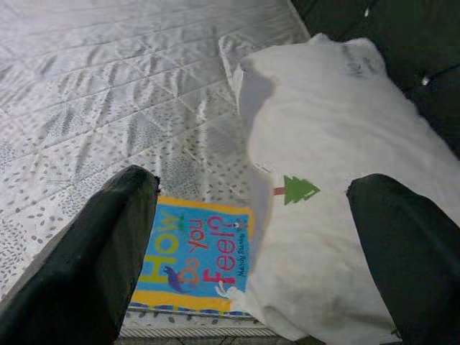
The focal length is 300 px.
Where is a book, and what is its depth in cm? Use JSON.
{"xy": [195, 269], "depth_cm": 40.8}
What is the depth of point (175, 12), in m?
0.958
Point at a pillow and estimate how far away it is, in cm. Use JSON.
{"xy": [329, 122], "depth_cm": 41.3}
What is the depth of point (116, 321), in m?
0.071
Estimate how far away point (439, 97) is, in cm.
49.0
